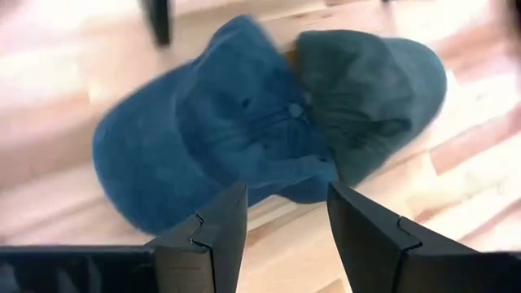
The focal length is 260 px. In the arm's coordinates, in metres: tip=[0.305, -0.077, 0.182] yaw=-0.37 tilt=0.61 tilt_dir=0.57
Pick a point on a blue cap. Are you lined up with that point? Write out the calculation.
Blue cap: pixel (211, 129)
Spot straight below the gripper: (207, 187)
Gap right in the picture ~ -0.008 m
Gap up in the picture ~ 0.051 m
Picture right, in the arm's axes = (cos(yaw), sin(yaw)) = (cos(-0.37), sin(-0.37)) = (0.932, -0.362)
Picture up, in the arm's axes = (-sin(yaw), cos(yaw)) = (0.362, 0.932)
Move = gap right * picture right + gap up * picture up = -0.008 * (0.932, -0.362) + 0.051 * (0.362, 0.932) = (0.011, 0.050) m
Goal = tip + move = (0.305, -0.077) + (0.011, 0.050) = (0.316, -0.027) m
Length of the move = sqrt(0.011**2 + 0.050**2) = 0.051 m
Lined up (within 0.02 m)? 0.051 >= 0.02, so no
